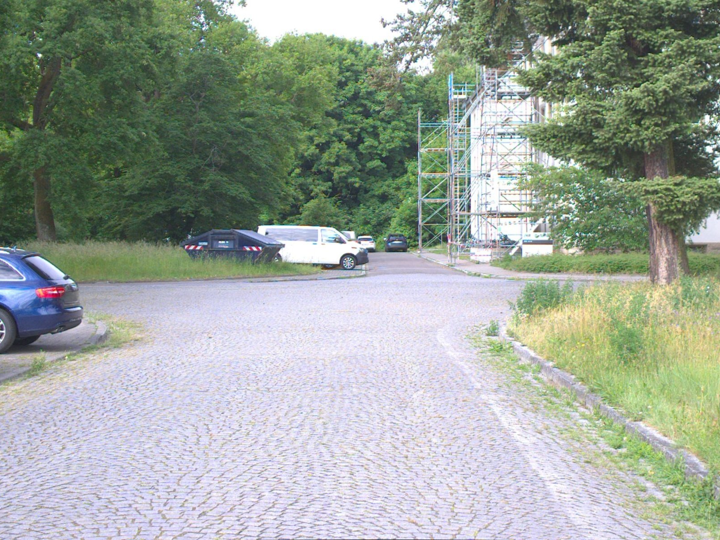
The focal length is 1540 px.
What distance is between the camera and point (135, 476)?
31.8ft

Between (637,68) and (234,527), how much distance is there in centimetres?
2106

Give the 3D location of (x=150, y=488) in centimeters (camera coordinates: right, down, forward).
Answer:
(-125, 128, 917)

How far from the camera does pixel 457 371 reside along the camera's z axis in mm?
17819

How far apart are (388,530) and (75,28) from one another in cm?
6457

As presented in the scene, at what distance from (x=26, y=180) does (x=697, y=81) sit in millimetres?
52691

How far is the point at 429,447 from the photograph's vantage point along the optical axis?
440 inches

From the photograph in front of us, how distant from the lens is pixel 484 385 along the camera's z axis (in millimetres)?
16204

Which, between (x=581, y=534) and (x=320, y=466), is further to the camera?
(x=320, y=466)

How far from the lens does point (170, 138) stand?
73.6 metres

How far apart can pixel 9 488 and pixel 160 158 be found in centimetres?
6589

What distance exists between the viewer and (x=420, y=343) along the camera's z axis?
73.7 feet

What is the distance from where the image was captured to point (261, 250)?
5615 centimetres

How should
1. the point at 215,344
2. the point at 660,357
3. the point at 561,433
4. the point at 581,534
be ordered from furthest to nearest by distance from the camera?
1. the point at 215,344
2. the point at 660,357
3. the point at 561,433
4. the point at 581,534

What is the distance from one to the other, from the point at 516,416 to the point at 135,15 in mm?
66413

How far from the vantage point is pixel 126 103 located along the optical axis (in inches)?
2949

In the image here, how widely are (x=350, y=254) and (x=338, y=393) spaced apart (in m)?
54.7

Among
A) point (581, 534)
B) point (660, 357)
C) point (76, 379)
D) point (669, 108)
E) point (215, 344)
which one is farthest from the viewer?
point (669, 108)

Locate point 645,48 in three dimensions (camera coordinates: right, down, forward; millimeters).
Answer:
(5283, -4073, 28532)

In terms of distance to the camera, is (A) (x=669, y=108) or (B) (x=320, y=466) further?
(A) (x=669, y=108)

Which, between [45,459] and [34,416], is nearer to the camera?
[45,459]

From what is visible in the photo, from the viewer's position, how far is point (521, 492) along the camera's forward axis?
31.5ft

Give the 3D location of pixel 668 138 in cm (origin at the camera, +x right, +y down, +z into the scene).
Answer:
(542, -230, 2709)
